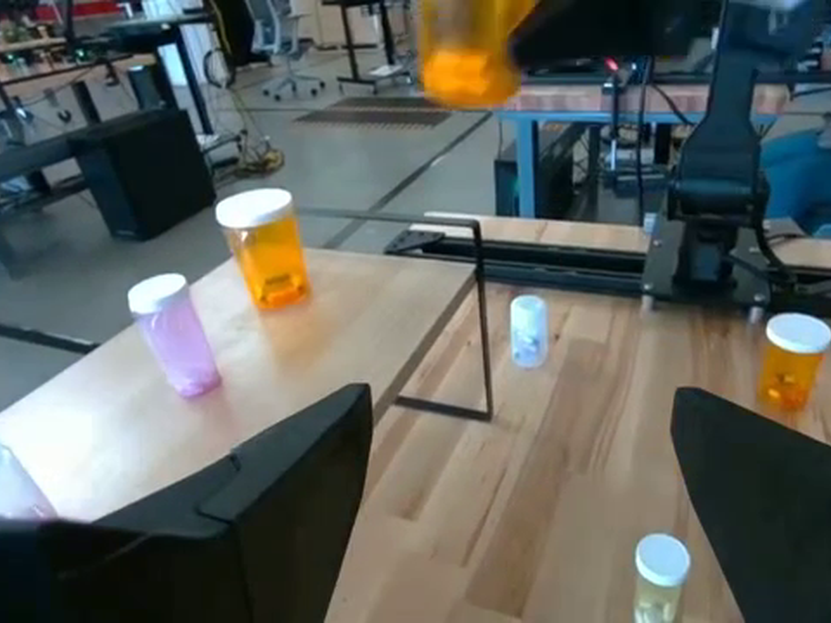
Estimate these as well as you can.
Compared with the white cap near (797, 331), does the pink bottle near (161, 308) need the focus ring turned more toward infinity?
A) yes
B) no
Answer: B
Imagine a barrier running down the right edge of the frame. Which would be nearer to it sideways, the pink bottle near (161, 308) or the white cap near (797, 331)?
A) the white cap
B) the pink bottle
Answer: A
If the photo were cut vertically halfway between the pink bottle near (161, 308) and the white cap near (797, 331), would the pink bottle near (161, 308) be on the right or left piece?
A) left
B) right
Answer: A
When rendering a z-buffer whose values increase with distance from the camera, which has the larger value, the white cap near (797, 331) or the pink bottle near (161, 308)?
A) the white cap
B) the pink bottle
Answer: A
